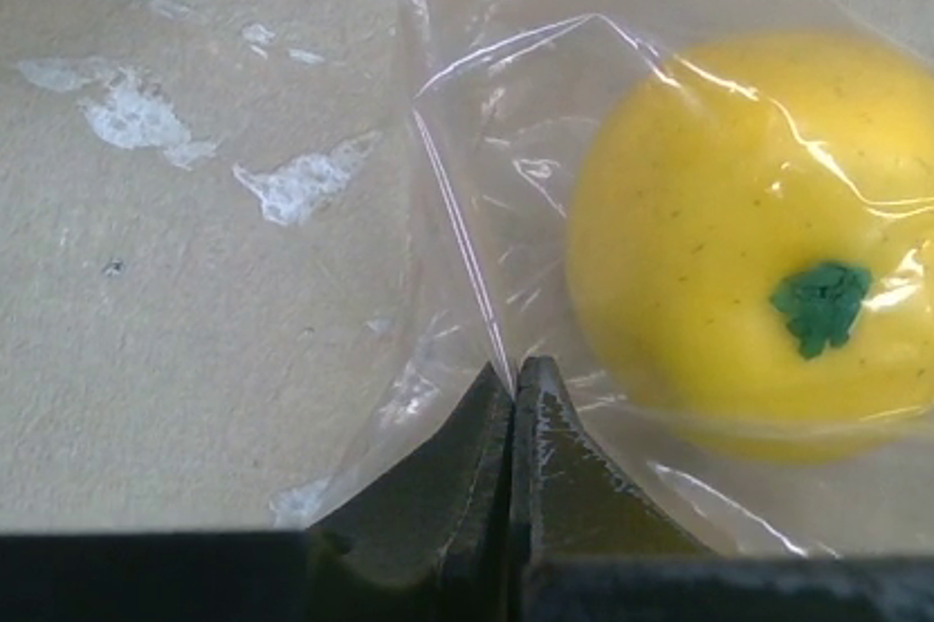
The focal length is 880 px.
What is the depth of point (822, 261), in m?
0.14
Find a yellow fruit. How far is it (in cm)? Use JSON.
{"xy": [789, 227], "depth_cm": 14.0}
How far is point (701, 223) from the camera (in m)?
0.14
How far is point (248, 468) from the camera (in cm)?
18.2
